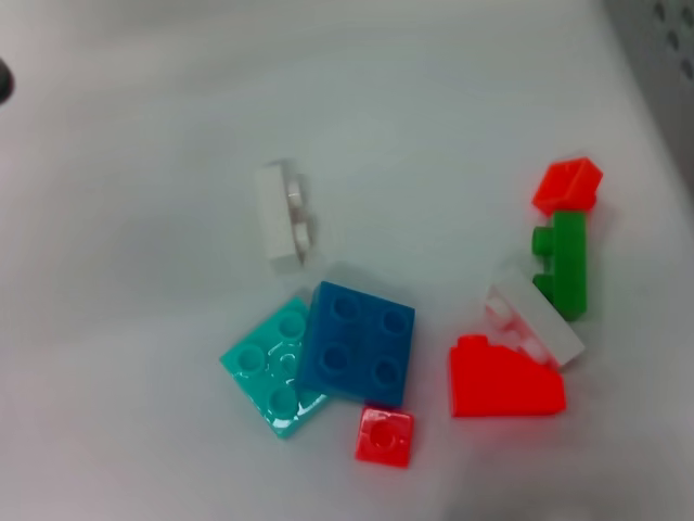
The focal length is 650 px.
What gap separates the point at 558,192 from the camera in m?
0.209

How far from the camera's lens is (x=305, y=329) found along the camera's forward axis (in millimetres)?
203

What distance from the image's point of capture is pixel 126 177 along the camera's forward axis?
0.233 meters

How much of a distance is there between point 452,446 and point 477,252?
0.205ft

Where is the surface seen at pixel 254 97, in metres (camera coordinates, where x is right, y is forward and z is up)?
(-0.036, 0.239, 0.061)

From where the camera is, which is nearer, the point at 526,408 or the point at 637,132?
the point at 526,408

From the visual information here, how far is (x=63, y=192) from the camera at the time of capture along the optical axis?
0.233 meters

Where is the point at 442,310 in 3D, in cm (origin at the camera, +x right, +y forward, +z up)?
(2.9, 21.2, -1.5)

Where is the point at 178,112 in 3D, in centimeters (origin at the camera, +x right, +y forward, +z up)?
(-6.3, 23.9, 5.5)

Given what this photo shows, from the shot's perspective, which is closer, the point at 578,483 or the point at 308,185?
the point at 578,483

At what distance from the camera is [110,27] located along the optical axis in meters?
0.253

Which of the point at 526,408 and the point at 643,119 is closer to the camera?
the point at 526,408

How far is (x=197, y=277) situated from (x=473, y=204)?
96 mm

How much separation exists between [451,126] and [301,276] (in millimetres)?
75

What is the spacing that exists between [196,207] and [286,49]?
69mm

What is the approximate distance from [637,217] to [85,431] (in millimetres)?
190

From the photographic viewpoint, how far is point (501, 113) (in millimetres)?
231

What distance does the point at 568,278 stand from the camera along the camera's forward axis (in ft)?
0.655

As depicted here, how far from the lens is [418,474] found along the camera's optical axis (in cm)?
19.8

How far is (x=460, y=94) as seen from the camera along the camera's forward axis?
0.769 ft
